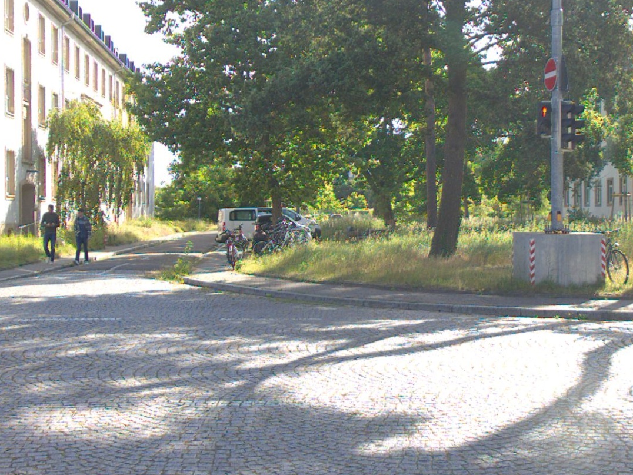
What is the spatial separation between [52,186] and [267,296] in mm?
34376

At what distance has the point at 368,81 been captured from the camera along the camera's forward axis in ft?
72.2

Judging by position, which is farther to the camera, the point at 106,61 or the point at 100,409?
the point at 106,61

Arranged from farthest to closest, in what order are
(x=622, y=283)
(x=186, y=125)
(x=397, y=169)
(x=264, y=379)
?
1. (x=397, y=169)
2. (x=186, y=125)
3. (x=622, y=283)
4. (x=264, y=379)

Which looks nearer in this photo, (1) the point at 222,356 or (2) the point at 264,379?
(2) the point at 264,379

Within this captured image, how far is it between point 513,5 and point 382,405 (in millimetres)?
15084

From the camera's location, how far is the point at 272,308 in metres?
15.8

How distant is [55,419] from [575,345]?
6086mm

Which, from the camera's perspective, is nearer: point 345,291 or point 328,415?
point 328,415

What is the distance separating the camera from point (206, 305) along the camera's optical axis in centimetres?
1628

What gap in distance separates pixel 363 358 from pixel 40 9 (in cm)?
4227

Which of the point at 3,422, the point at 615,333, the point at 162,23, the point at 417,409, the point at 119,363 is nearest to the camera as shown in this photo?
the point at 3,422

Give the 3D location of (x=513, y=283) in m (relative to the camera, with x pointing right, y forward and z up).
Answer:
(3.69, 17.84, -0.82)

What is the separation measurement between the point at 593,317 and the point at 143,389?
885 centimetres

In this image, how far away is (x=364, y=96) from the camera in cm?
2585

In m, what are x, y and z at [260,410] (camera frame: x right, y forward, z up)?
(-0.44, 7.51, -1.30)

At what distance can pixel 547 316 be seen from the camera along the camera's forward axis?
1505 cm

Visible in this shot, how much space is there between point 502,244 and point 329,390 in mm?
18227

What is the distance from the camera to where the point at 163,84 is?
3739 centimetres

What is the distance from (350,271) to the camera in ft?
69.5

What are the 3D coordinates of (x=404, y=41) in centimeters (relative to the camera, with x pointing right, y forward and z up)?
(221, 2373, 470)

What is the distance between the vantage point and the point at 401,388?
834 cm

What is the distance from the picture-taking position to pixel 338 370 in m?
9.14
